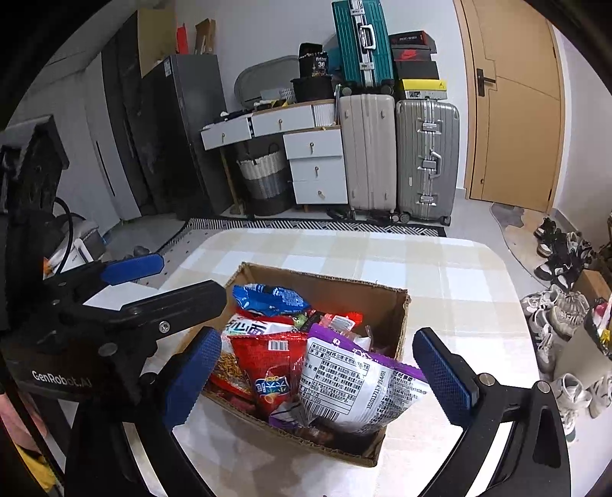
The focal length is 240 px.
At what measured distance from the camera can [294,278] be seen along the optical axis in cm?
29.1

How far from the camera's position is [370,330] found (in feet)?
0.928

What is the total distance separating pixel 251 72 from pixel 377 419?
2341mm

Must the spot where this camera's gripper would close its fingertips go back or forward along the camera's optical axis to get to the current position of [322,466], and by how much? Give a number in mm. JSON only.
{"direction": "forward", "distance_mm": 54}

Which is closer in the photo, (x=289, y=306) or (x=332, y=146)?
(x=289, y=306)

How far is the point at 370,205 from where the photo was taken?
1.630 m

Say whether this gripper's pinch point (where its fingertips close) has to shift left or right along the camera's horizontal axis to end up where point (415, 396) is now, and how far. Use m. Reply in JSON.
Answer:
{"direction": "right", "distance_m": 0.060}

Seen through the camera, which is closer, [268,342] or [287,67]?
[268,342]

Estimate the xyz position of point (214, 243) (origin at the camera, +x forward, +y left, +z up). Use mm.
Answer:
(592, 281, 61)

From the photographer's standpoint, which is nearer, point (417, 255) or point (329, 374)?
point (329, 374)

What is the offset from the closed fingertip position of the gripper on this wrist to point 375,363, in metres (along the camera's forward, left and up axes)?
(0.005, -0.034, -0.024)

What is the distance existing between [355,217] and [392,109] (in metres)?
0.828

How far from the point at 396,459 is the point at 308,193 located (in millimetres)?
1706

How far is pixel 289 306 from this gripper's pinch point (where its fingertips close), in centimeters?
17.6

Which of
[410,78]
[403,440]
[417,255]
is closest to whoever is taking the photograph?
[403,440]

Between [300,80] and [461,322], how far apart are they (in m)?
1.629

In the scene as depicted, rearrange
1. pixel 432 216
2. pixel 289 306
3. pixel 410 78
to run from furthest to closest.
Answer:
pixel 432 216
pixel 410 78
pixel 289 306

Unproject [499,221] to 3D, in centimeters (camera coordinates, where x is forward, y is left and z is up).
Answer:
(148.6, -148.5, 36.1)

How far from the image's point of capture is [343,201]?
5.490ft

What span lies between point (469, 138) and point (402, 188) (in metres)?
0.864

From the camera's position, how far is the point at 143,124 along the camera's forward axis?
1568 mm

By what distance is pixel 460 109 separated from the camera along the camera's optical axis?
130.1 cm

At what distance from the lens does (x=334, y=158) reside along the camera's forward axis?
57.52 inches

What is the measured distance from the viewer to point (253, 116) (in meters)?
1.358

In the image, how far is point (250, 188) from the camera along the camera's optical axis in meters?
1.737

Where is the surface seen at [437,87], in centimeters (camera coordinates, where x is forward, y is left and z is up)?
(103.1, -75.7, 114.1)

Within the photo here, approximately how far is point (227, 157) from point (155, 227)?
4.157 feet
